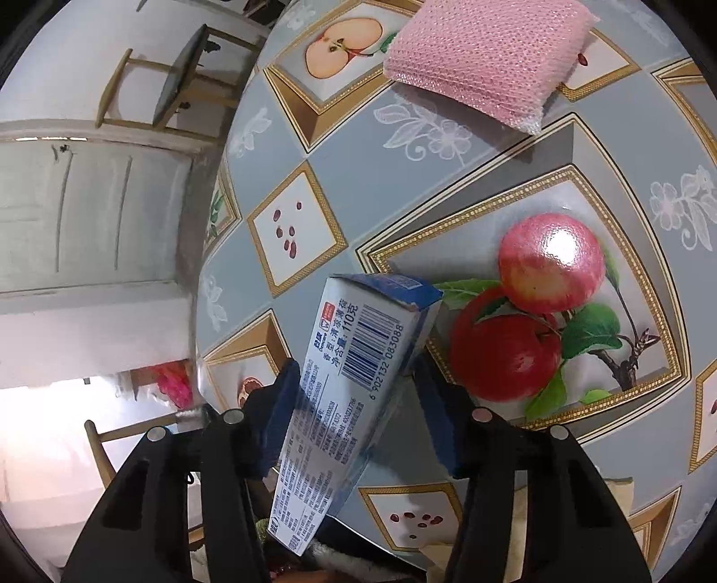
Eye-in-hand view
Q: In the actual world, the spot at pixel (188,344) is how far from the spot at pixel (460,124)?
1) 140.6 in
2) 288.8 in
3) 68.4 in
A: 3
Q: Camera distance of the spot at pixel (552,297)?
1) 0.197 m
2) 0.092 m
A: 2
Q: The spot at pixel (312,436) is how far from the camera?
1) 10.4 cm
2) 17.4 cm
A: 1
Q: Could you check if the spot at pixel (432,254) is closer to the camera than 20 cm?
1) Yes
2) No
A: 1
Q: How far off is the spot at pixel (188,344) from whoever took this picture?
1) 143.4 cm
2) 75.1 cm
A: 1
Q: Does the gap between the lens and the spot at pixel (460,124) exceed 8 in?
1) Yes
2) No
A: 2
